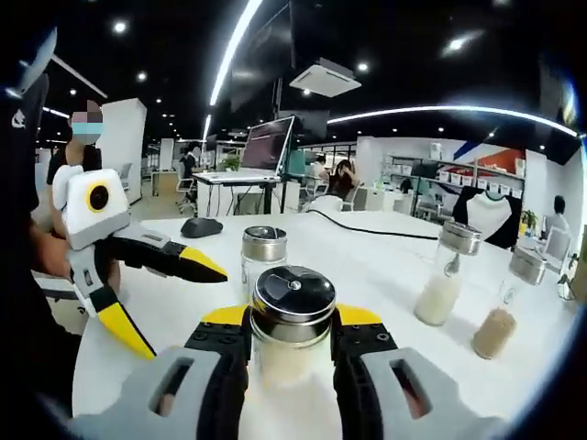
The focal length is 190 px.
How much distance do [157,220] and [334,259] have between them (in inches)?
18.77

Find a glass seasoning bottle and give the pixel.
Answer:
[292,352]

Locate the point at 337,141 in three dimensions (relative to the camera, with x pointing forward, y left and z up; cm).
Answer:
(544.8, -138.1, 238.3)

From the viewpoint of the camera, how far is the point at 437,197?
12.672 feet

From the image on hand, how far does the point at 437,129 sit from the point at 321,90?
11.042 ft

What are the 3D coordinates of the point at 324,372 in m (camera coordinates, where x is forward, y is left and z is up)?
(0.124, -0.027, -0.127)

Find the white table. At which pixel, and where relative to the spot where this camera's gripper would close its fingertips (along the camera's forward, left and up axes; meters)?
(385, 261), offset (0.230, -0.180, -0.029)

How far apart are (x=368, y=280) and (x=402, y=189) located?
5.474 m

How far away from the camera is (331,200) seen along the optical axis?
223.5cm

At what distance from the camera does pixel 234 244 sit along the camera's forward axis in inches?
15.03

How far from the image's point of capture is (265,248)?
17.7 cm

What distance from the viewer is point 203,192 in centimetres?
200.9

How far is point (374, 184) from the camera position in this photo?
379.9cm

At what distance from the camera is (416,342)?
0.482 ft

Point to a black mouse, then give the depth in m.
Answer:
(201, 226), 0.405 m

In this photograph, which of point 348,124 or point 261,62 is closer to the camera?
point 261,62

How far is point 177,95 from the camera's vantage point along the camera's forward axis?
3474mm

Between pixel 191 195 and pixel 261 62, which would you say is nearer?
pixel 261 62

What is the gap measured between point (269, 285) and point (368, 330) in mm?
56

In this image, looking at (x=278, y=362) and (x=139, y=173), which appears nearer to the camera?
(x=278, y=362)
